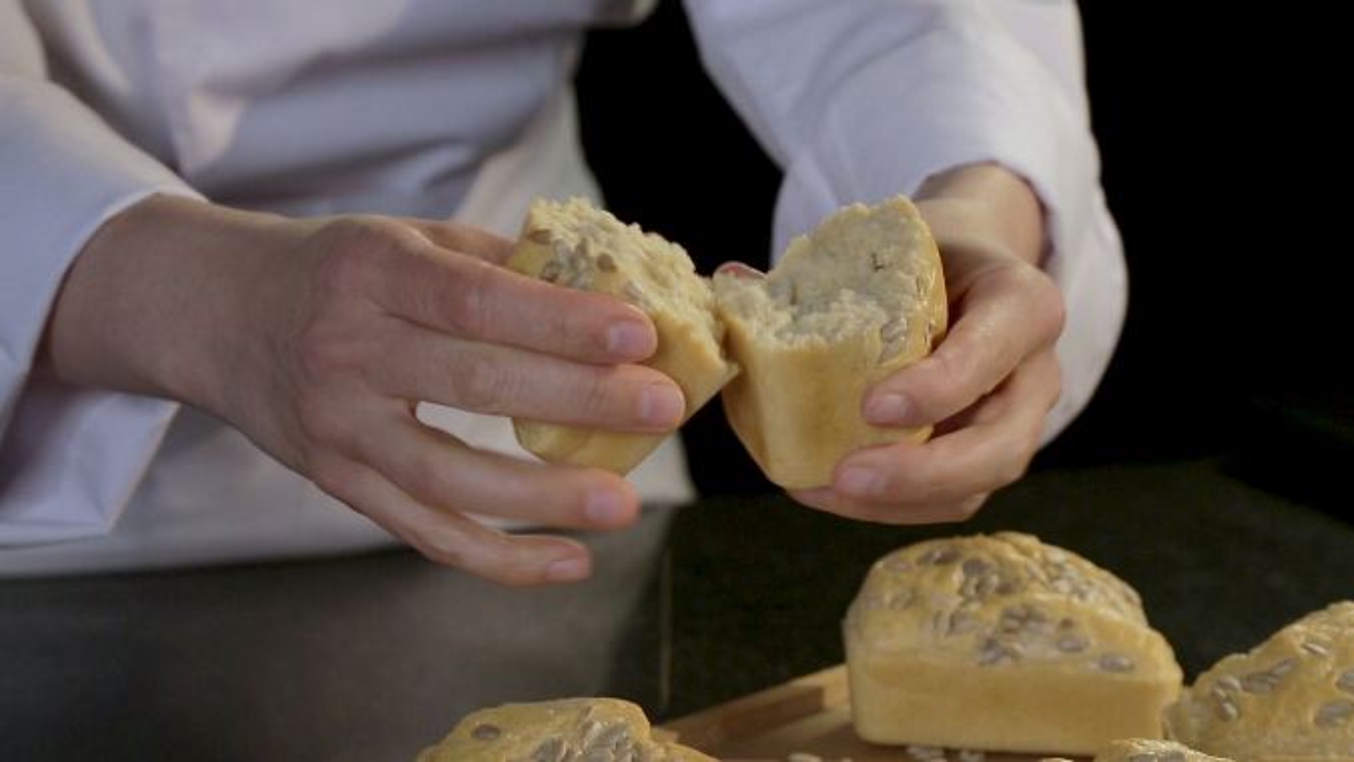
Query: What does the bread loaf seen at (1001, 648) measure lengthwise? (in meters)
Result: About 0.094 meters, I think.
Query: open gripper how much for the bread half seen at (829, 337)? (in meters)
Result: About 0.068 meters across.
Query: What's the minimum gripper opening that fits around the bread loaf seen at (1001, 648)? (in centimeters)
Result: It's about 6.0 centimeters across.
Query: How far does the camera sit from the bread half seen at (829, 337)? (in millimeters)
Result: 796 millimeters, roughly.
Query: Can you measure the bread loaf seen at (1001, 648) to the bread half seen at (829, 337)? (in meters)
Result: That's roughly 0.128 meters.
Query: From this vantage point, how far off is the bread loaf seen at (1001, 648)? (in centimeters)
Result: Roughly 87.5 centimeters.
